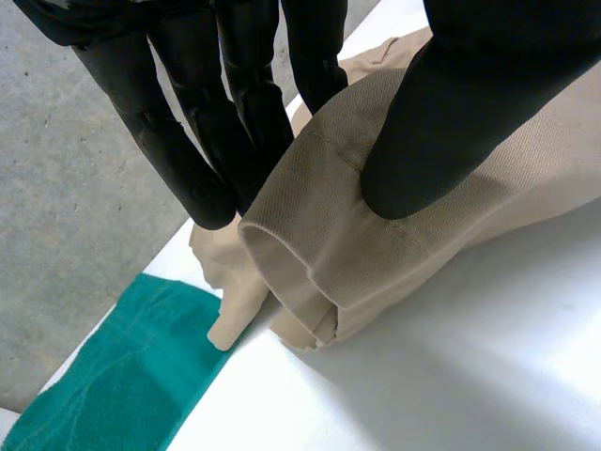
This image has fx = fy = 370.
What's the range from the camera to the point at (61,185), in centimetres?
About 57.9cm.
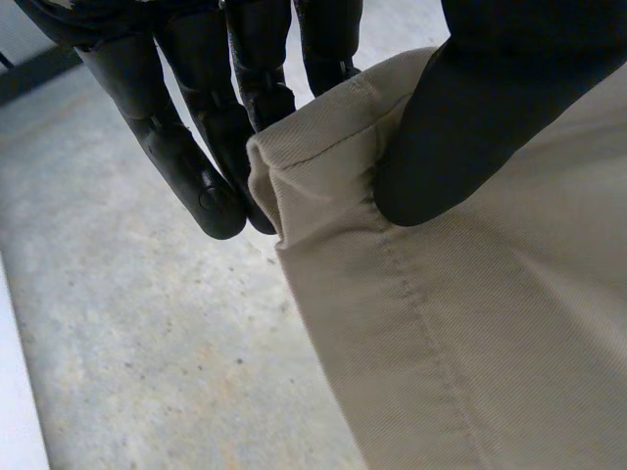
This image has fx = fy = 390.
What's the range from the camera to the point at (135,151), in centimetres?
About 93.5cm.
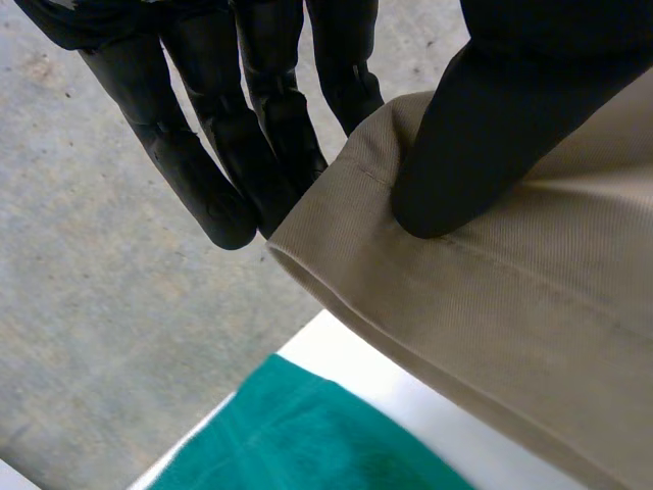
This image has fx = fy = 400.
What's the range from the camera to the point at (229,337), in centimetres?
About 50.3cm.
